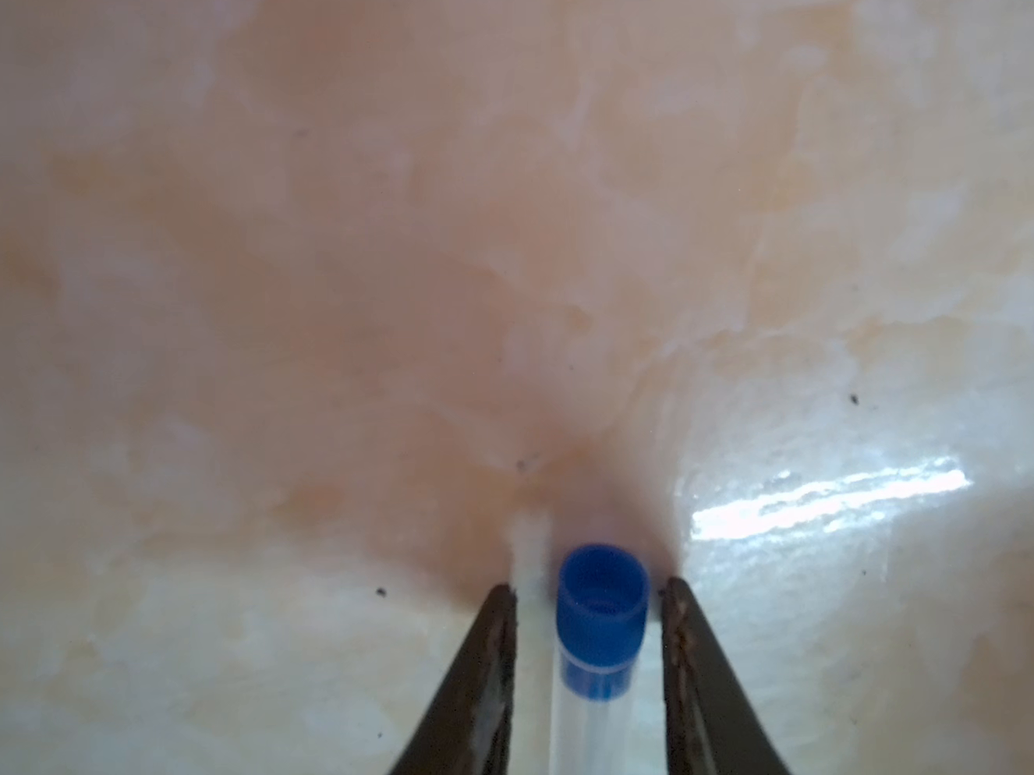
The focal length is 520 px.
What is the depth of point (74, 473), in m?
0.093
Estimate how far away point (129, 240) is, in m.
0.080
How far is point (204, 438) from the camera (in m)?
0.090
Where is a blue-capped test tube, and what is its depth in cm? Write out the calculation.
Location: (602, 578)
Edges: (556, 664), (633, 668)
Span in the image = √((633 − 556)² + (668 − 664)²) = 77 px
True span ≈ 1.3 cm
Distance = focal length × true span ÷ span in the image = 520 × 1.3 ÷ 77 = 8.8 cm
